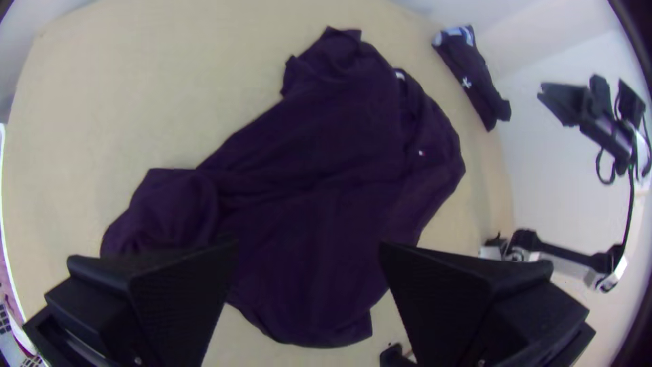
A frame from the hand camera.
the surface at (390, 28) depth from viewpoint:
41.6 centimeters
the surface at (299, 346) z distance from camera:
26.1 centimeters
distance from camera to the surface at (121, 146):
21.3 centimeters
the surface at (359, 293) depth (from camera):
27.4 centimeters
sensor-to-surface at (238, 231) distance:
24.4 centimeters
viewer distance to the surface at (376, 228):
30.3 centimeters
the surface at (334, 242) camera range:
27.8 centimeters
